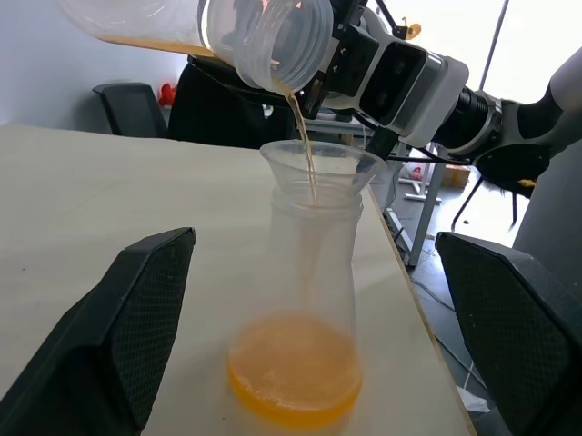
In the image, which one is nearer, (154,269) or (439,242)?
(154,269)

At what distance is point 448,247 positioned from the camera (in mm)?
97

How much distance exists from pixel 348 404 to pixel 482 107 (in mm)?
243

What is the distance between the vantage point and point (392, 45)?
0.701 feet

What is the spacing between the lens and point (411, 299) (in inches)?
14.15

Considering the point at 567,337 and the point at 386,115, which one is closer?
the point at 567,337

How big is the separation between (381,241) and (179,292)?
407 mm

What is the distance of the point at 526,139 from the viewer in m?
0.297

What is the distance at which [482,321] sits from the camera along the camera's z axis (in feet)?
0.258

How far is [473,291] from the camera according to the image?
0.083 metres

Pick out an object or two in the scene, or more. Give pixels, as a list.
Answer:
- funnel [322, 164]

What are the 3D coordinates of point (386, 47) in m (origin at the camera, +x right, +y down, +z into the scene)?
(0.056, -0.103, 0.214)

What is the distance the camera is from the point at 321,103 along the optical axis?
226 millimetres

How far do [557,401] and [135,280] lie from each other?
76mm

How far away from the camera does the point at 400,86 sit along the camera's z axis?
222mm

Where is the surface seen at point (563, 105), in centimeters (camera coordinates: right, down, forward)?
(21.1, -8.9, 27.7)

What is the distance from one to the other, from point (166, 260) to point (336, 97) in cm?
18.2

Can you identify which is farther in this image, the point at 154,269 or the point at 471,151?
the point at 471,151
